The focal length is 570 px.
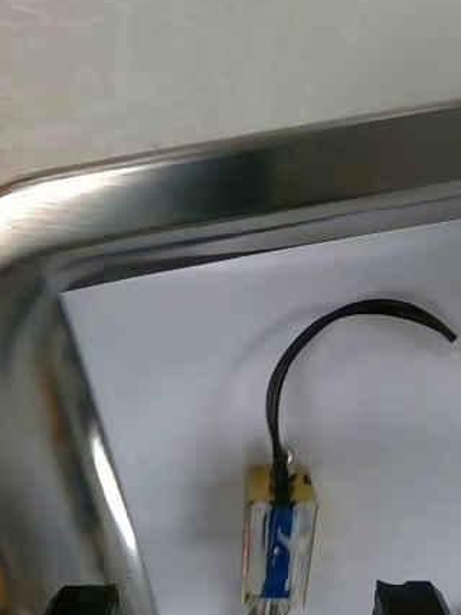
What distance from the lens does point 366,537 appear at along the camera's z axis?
141 mm

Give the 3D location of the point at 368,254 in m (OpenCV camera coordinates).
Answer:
(0.030, -0.011, 0.122)

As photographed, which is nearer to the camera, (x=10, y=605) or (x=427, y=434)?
(x=10, y=605)

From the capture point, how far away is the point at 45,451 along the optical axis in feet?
0.381

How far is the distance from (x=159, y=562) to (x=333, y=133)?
0.362 ft

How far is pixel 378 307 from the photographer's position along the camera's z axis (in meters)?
0.124

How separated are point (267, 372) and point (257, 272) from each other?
2.3 centimetres

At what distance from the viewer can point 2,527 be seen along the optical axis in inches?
4.13

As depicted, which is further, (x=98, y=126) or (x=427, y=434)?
(x=427, y=434)

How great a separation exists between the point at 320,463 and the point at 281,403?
0.062ft

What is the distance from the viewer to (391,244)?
0.122 m

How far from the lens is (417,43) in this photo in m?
0.113

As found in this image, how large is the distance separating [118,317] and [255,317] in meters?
0.029

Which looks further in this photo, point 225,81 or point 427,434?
point 427,434

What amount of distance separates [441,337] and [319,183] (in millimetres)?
58

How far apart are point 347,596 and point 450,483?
0.136 feet

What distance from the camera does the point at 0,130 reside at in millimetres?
114

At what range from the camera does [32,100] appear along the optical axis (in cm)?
11.2

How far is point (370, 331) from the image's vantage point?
127 millimetres

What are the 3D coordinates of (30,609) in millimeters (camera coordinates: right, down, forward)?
(-40, 61, 111)

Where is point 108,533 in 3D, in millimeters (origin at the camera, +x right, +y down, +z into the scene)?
(-28, 53, 131)
